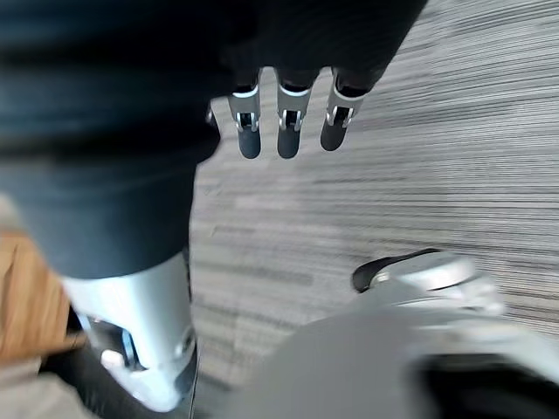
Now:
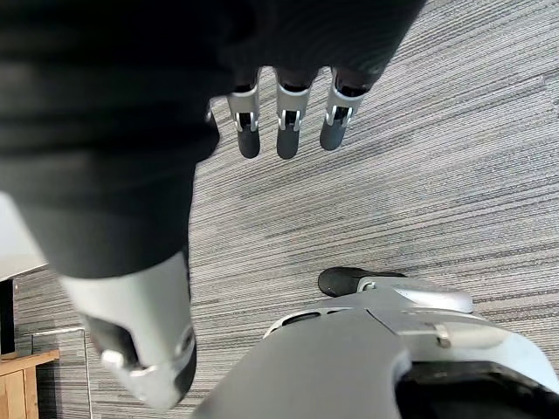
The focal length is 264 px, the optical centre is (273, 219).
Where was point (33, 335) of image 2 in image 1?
hidden
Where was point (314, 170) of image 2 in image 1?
[389, 125]
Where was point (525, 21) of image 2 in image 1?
out of view
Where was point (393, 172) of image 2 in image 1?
[475, 144]
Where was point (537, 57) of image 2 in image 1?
out of view
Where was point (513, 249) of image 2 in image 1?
out of view
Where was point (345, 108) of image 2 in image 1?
on the gripper
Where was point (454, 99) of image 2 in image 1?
out of view
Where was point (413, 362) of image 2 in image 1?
on the gripper
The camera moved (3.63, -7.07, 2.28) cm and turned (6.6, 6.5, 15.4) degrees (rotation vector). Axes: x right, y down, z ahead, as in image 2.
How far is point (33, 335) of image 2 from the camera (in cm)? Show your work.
Match in image 1: hidden, so can't triangulate
Estimated depth ≈ 101.6 cm
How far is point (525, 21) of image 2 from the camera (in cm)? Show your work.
Match in image 1: out of view, so can't triangulate
Estimated depth ≈ 44.6 cm
